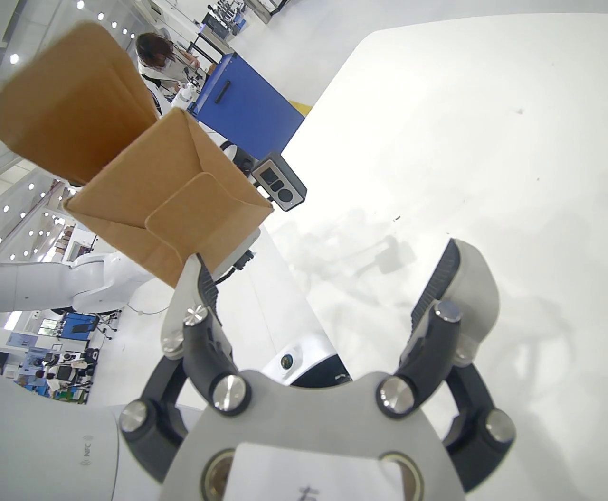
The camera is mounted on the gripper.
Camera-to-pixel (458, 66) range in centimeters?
around 37.7 centimeters
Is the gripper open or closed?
The gripper is open, with its two fingers spread apart.
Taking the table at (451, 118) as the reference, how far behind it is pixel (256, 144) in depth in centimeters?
around 112.5 centimeters
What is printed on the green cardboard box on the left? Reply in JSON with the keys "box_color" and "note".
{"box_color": "brown", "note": "The cardboard box is brown, not green, and no printing can be seen on it."}
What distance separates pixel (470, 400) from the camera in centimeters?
around 6.6 centimeters
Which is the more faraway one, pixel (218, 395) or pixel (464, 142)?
pixel (464, 142)
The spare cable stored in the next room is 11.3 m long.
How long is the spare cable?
11.3 m
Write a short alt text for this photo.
A robot gripper's view of a white tabletop in a bright workspace, with a brown cardboard box at the left.
